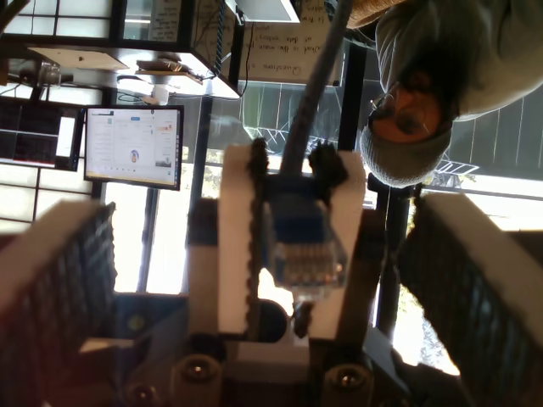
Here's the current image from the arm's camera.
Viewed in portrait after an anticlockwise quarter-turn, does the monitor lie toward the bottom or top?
Bottom

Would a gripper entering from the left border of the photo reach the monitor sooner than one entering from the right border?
Yes

